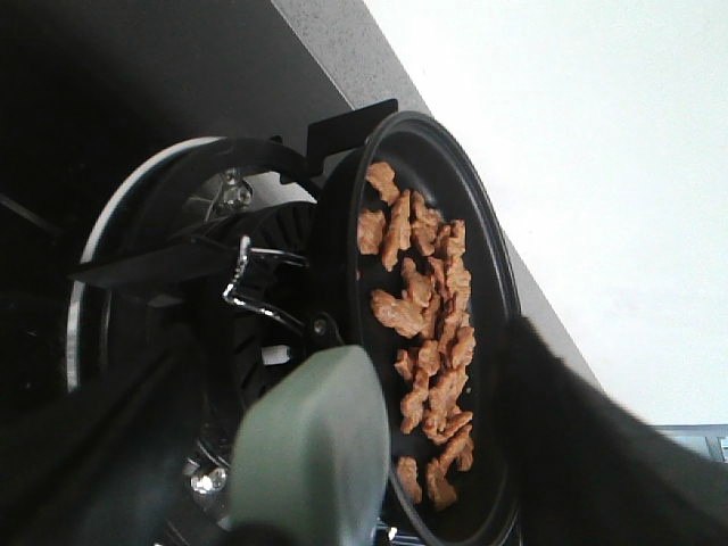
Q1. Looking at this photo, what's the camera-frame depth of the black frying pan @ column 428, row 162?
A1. About 25.7 centimetres.

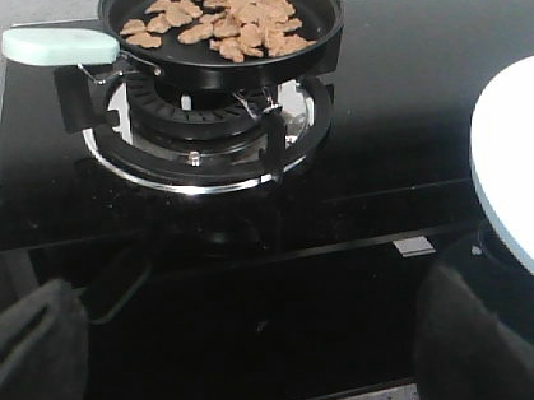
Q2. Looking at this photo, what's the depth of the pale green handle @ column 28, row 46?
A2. About 31.5 centimetres.

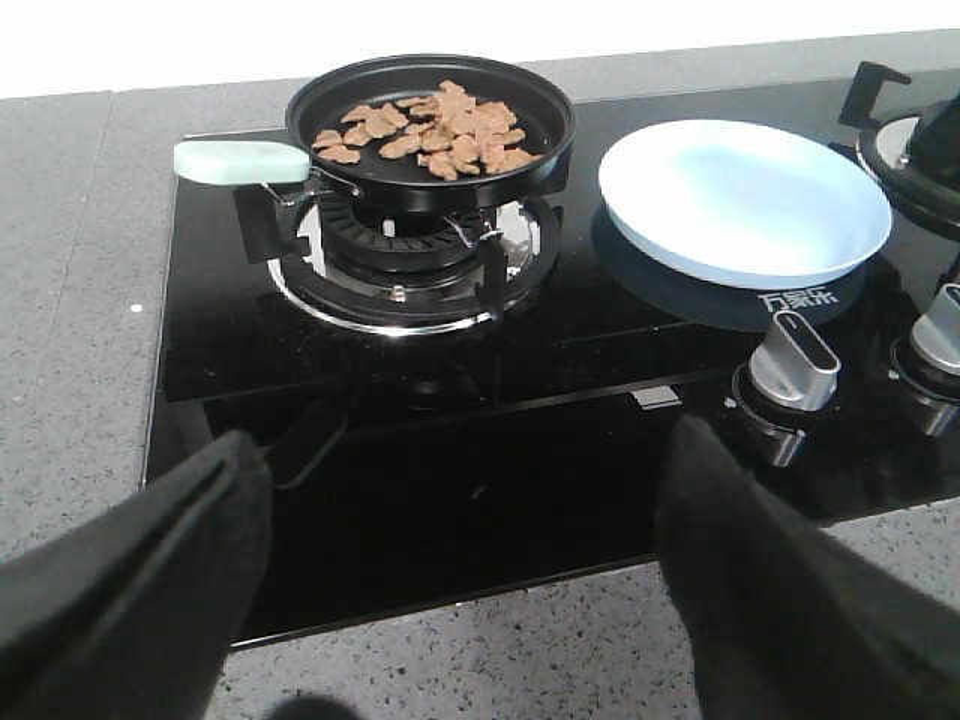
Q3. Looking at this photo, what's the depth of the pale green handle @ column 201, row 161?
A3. About 31.4 centimetres.

